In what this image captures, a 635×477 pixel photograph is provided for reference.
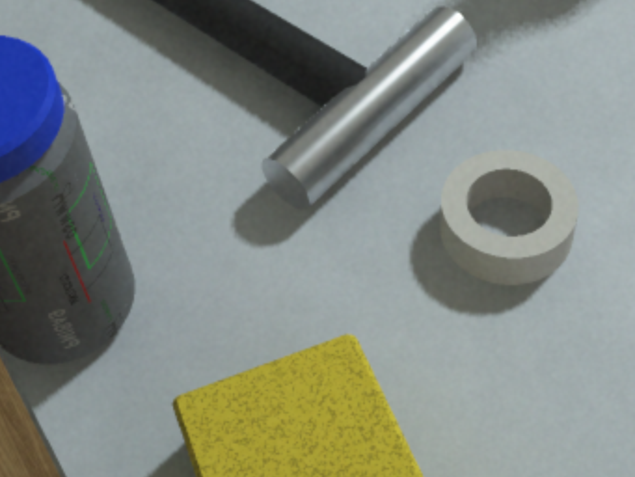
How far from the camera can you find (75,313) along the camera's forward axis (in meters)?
0.406

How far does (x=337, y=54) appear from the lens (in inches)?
19.08

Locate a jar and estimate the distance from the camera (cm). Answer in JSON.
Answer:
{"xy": [12, 196], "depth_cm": 34.4}

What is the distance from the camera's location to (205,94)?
1.670ft

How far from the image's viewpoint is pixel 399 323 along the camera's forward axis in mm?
438

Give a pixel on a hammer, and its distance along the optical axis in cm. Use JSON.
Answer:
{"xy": [257, 38], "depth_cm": 49.5}

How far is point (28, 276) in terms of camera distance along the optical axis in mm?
378

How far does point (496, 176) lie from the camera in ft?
1.492
